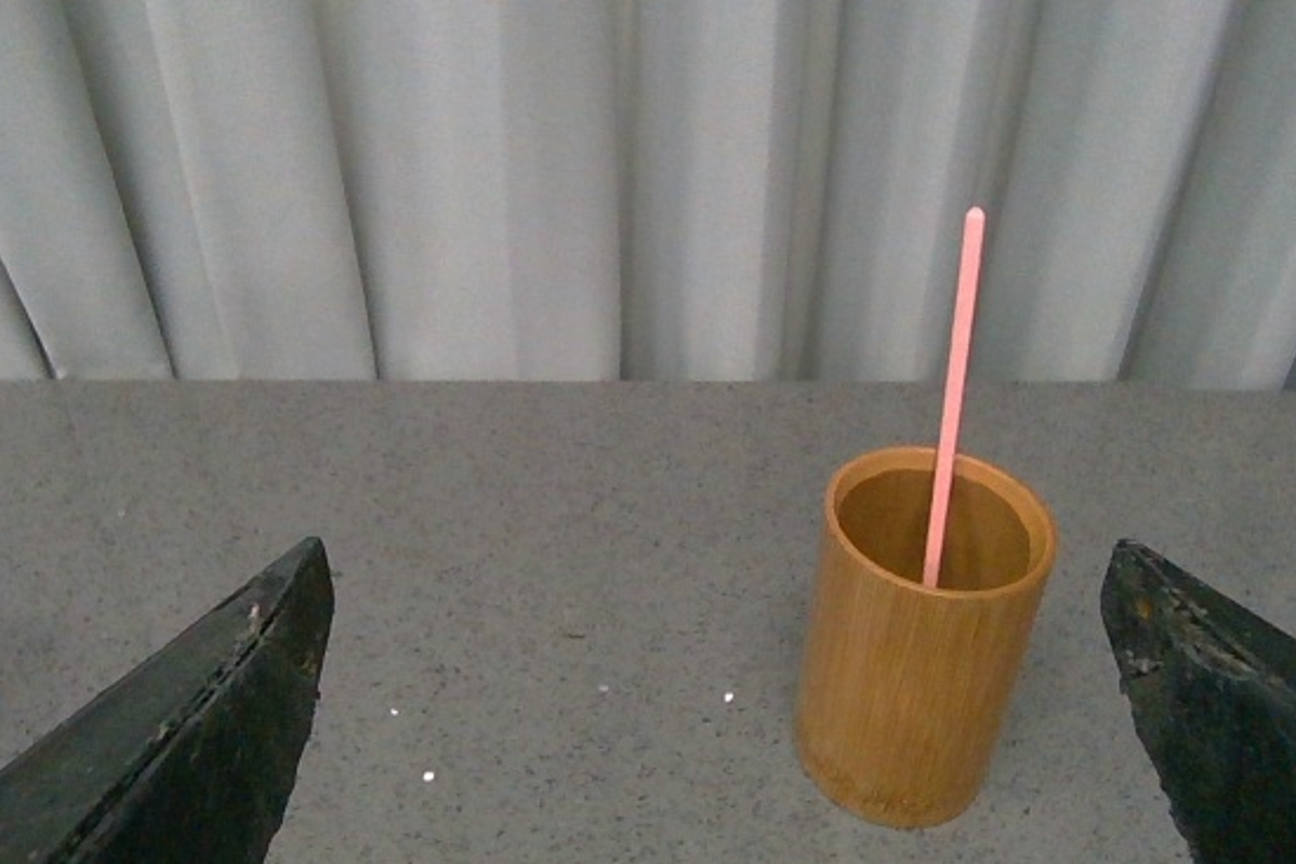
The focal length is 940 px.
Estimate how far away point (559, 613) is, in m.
0.468
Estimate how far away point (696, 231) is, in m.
0.618
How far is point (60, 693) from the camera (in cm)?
42.7
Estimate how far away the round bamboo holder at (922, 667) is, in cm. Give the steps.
True size ≈ 7.4 cm
Edge pixels: (812, 624), (1023, 652)
Apparent size = √((1023 - 812)² + (652 - 624)²) = 213 px
Distance from the camera = focal length · true size / apparent size = 940 · 7.4 / 213 = 32.7 cm
